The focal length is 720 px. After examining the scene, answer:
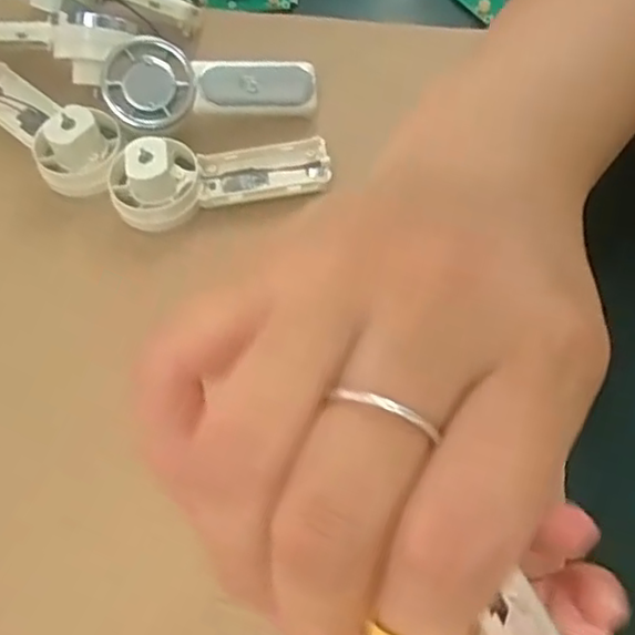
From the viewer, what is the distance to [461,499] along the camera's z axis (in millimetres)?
105

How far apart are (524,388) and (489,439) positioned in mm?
10

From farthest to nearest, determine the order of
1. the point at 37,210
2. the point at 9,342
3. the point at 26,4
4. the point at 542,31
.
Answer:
the point at 26,4, the point at 37,210, the point at 9,342, the point at 542,31

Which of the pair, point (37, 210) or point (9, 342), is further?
point (37, 210)

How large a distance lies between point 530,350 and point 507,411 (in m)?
0.011

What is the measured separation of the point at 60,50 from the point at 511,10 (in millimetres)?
206

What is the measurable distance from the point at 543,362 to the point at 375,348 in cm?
2.7

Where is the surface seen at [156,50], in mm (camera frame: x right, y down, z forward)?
(-70, -116, 315)

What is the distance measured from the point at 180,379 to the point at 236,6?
303mm

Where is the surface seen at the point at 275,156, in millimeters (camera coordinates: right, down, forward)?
(-19, -71, 318)

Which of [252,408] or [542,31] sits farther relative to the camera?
[542,31]

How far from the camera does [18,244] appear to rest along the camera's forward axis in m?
0.325

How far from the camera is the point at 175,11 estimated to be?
0.348 meters

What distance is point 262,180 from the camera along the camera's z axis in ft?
1.030

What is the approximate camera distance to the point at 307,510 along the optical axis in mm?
107

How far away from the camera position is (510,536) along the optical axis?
103mm

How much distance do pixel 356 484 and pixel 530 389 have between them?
0.031m

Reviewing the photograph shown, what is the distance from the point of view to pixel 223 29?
0.369 metres

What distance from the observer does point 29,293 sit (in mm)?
302

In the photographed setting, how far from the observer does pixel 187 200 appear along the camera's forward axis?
0.306 m

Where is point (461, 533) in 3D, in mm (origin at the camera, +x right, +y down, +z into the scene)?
(21, 31, 103)

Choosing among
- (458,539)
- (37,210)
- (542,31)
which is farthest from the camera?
(37,210)
